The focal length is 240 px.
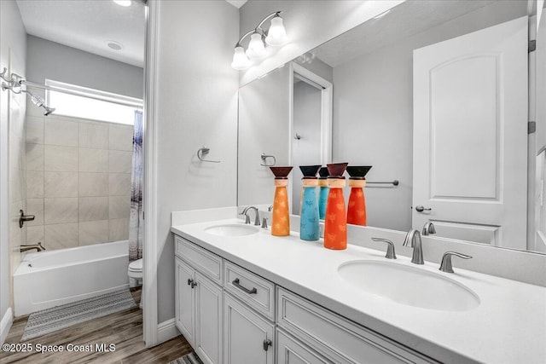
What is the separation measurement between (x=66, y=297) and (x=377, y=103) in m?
2.87

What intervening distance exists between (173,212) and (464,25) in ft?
5.90

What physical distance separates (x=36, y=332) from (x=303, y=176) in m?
2.21

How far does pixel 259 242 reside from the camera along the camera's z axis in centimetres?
124

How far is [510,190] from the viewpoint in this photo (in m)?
0.81

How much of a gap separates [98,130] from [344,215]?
310 centimetres

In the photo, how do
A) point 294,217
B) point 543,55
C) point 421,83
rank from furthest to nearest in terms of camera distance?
point 294,217
point 421,83
point 543,55

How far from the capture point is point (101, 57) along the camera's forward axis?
2873mm

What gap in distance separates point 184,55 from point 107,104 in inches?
74.9

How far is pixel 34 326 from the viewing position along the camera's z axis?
178cm

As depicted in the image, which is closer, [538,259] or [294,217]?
[538,259]

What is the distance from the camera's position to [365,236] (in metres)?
1.14

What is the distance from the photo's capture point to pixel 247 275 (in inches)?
38.9

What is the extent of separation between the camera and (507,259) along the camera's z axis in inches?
31.1

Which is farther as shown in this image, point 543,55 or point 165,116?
point 165,116

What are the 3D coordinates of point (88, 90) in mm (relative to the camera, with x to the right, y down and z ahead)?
(-2188, -1081, 2805)

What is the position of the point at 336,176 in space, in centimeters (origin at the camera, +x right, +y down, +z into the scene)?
(30, -3, 113)

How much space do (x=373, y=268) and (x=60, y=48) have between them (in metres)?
3.69

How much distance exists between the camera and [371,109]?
1143 millimetres

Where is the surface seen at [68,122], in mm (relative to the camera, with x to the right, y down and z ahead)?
(-2311, -675, 2678)

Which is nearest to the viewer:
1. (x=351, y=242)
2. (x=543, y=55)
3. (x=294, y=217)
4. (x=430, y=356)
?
(x=430, y=356)

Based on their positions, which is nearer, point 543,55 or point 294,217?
point 543,55

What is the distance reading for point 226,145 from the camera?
1.96 metres
